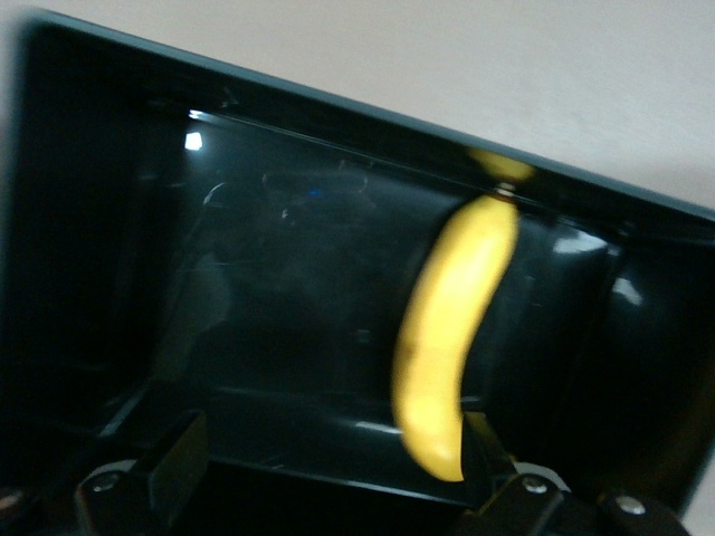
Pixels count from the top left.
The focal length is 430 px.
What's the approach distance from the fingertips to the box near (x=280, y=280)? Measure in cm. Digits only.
10.7
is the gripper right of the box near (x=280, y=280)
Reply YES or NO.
YES
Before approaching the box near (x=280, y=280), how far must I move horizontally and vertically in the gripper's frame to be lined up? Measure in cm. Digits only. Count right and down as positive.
-3.9, -4.8
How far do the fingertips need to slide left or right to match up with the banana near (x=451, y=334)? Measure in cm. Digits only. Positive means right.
6.1
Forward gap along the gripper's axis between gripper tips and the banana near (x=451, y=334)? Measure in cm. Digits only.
7.8
